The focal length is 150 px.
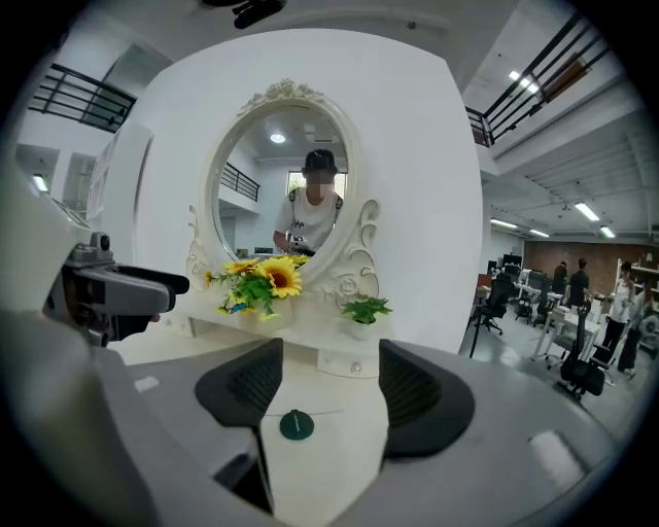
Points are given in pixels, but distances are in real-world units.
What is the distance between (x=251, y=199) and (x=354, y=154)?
330 mm

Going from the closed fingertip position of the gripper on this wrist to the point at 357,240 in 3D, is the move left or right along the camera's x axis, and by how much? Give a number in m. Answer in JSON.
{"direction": "right", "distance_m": 0.079}

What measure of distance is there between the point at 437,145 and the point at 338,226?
410mm

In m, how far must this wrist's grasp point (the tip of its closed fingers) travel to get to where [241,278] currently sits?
0.246

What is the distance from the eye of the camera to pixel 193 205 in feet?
1.382

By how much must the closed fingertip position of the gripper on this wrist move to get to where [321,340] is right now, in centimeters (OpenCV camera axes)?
(-0.8, 10.9, 20.3)

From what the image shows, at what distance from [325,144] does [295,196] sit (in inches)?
6.97

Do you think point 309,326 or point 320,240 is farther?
point 320,240

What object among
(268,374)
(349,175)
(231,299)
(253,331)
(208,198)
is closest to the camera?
(268,374)

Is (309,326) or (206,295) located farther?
(206,295)

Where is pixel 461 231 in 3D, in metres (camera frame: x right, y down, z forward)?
(0.396, -0.098, 0.376)

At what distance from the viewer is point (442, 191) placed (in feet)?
1.202

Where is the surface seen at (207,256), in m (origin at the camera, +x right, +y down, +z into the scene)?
(-0.399, -0.023, 0.435)

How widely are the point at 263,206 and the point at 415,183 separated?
446mm

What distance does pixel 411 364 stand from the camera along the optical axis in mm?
61

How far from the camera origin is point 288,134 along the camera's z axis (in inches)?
15.55

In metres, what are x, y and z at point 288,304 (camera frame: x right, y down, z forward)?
(-0.096, 0.097, 0.359)

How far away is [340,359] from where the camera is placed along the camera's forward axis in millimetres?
302

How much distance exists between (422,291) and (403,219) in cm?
20.8

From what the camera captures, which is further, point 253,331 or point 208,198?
point 208,198

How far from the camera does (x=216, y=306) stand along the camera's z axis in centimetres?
38.2

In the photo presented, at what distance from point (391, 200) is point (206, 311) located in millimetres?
589

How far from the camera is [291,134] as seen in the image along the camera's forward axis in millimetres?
394

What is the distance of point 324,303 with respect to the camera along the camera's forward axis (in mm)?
414

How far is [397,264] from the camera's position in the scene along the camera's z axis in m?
0.389

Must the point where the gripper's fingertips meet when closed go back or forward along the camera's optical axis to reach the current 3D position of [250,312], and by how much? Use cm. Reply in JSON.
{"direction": "forward", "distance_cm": 19.0}

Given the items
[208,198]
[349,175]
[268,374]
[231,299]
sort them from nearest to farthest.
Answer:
1. [268,374]
2. [231,299]
3. [349,175]
4. [208,198]
